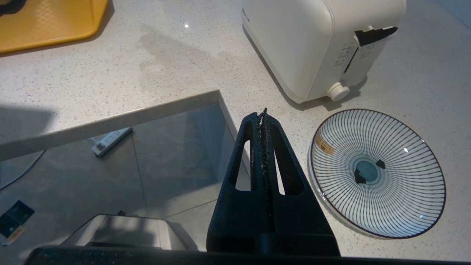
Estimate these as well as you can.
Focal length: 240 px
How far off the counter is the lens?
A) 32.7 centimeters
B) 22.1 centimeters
A
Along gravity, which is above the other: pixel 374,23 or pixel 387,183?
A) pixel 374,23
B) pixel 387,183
A
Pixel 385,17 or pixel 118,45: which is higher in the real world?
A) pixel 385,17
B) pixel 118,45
A
